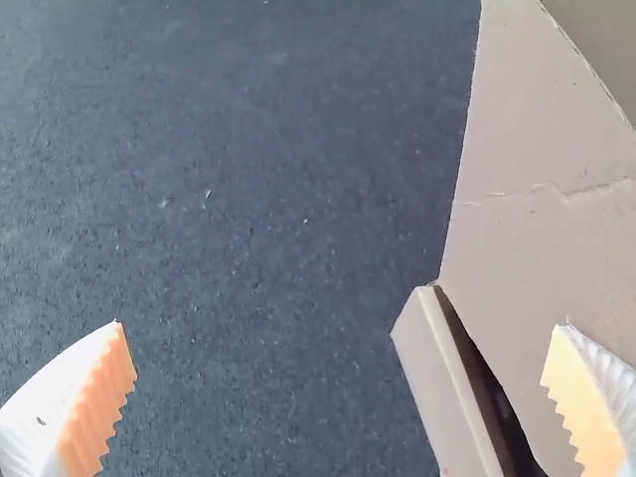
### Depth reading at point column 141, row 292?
~10.8 inches

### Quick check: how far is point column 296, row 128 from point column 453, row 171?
~3.7 inches

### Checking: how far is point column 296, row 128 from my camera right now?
~12.3 inches

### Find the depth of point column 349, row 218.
~11.6 inches

